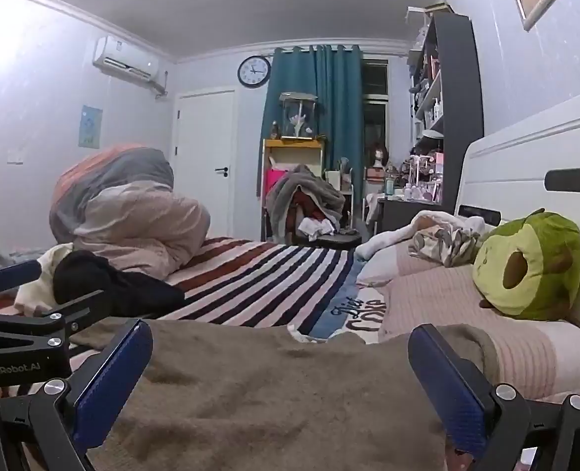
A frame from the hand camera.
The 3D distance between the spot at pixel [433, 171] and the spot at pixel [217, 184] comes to 2.54 meters.
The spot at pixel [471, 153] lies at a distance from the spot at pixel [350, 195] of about 1.84 meters.
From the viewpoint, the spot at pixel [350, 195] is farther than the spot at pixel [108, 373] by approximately 3.05 meters.
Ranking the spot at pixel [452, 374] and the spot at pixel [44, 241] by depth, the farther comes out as the spot at pixel [44, 241].
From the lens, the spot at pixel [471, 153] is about 1.31 meters away.
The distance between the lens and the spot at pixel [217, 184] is 3.68 meters.
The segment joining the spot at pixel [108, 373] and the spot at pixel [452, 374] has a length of 0.11 meters.
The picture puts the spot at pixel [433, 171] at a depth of 2.14 meters.
